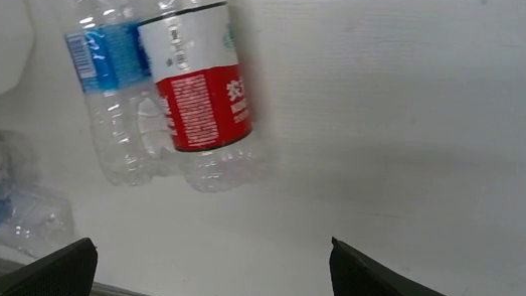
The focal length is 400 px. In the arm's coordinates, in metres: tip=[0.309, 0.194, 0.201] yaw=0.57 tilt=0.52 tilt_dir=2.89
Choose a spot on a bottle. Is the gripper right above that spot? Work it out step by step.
Bottle: at (30, 222)
Where the gripper would land: (309, 110)
Error right in the picture ≈ -0.328 m
Error up in the picture ≈ -0.178 m
Picture right, in the arm's axes = (cos(yaw), sin(yaw)) = (cos(0.57), sin(0.57)) = (0.842, 0.540)
Picture up, in the arm's axes = (-sin(yaw), cos(yaw)) = (-0.540, 0.842)
Move = error right · picture right + error up · picture up = -0.328 · (0.842, 0.540) + (-0.178) · (-0.540, 0.842) = (-0.180, -0.327) m
New position = tip + move = (0.309, 0.194) + (-0.180, -0.327) = (0.129, -0.133) m
Distance to move = √((-0.180)² + (-0.327)²) = 0.373 m
Lined up (within 0.02 m)? 0.373 ≥ 0.02, so no
